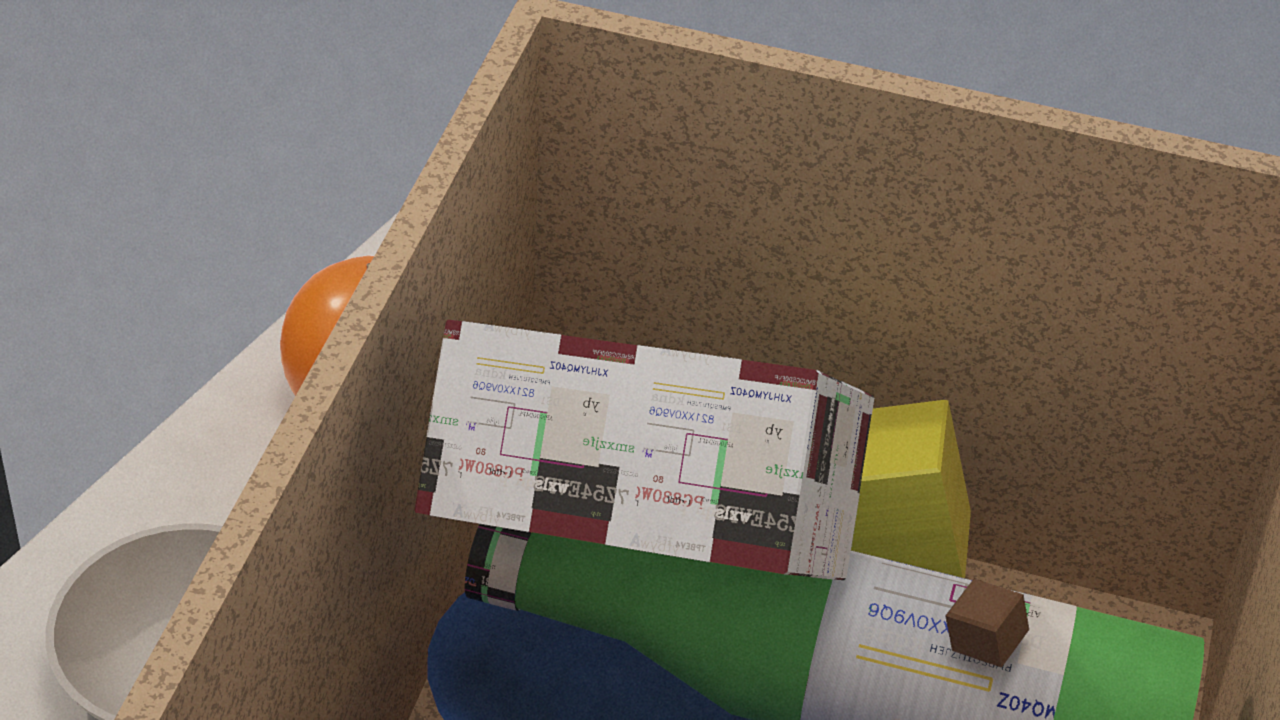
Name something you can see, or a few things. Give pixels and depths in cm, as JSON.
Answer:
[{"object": "box", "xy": [646, 449], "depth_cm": 67.4}]

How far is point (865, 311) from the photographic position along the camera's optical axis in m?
0.856

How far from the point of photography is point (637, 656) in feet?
2.752

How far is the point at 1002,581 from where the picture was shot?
36.28 inches

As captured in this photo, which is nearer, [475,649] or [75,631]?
[475,649]

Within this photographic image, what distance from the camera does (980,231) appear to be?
0.816 metres

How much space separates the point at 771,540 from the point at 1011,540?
0.913 feet

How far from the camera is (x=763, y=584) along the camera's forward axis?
732 millimetres

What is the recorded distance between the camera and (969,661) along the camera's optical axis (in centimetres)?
71.8

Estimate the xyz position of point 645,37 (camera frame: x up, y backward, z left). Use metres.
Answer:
(0.110, -0.801, -0.002)

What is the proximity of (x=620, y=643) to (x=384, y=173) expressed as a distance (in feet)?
4.420

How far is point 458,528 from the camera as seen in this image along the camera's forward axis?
866 millimetres

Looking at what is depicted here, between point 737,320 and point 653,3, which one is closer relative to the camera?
point 737,320

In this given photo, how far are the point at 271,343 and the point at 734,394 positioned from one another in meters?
0.379

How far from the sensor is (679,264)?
86.6cm

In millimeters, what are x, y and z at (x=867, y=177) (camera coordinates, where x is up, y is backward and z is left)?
(63, -814, -79)

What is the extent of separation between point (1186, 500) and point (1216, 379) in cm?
6.3

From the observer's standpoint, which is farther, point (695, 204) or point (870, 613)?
point (695, 204)
